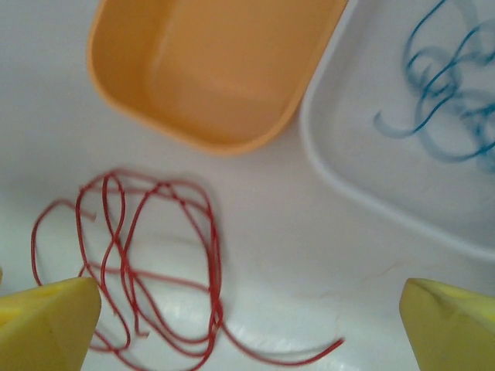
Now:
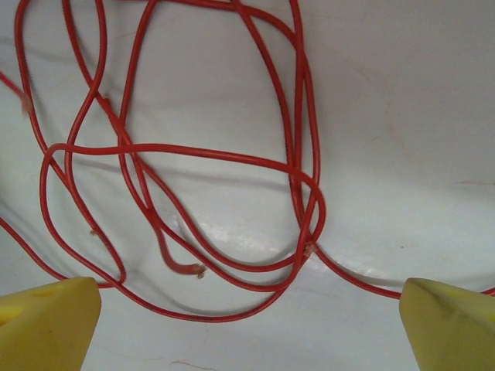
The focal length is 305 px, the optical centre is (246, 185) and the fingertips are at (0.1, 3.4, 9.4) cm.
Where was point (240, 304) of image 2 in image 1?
[183, 367]
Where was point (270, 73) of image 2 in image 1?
[199, 235]
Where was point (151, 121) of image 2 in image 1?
[139, 251]
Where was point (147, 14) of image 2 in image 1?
[143, 200]
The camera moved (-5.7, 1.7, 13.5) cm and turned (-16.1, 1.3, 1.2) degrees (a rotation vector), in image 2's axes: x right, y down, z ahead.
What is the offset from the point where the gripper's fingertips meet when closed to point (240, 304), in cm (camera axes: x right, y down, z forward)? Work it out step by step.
Match in image 1: (183, 367)
Lens distortion: small
With the camera's turn undone = (183, 367) rotated by (16.1, -1.3, -1.2) degrees = (186, 267)
Disparity in x = 186 - 240 = -54 px
Pixels from centre = 186 - 246 = -60 px
Depth = (focal length * move right - pixels from centre * move ahead) / disparity = (305 * (-5.7) - (-60) * 13.5) / (-54) = (-1738.5 - (-810)) / (-54) = -928.5 / (-54) = 17.2 cm
Right of the camera = (x - centre x) * depth / focal length = (240 - 246) * 17.2 / 305 = -0.3 cm
Down from the camera = (y - centre y) * depth / focal length = (304 - 185) * 17.2 / 305 = 6.7 cm
Offset = (right, down, depth) - fingertips = (-0.3, 6.7, 17.2) - (0.1, 3.4, 9.4) = (-0.4, 3.3, 7.8) cm
Between the fingers? no
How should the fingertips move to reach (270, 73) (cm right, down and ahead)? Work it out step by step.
Match in image 1: (199, 235)
Lens distortion: small
With the camera's turn undone = (199, 235) rotated by (16.1, -1.3, -1.2) degrees = (192, 150)
Disparity in x = 192 - 270 = -78 px
Pixels from centre = 192 - 246 = -54 px
Depth = (focal length * move right - pixels from centre * move ahead) / disparity = (305 * (-5.7) - (-54) * 13.5) / (-78) = (-1738.5 - (-729)) / (-78) = -1009.5 / (-78) = 12.9 cm
Right of the camera = (x - centre x) * depth / focal length = (270 - 246) * 12.9 / 305 = 1.0 cm
Down from the camera = (y - centre y) * depth / focal length = (73 - 185) * 12.9 / 305 = -4.7 cm
Offset = (right, down, depth) - fingertips = (1.0, -4.7, 12.9) - (0.1, 3.4, 9.4) = (0.9, -8.1, 3.5) cm
Between the fingers? no
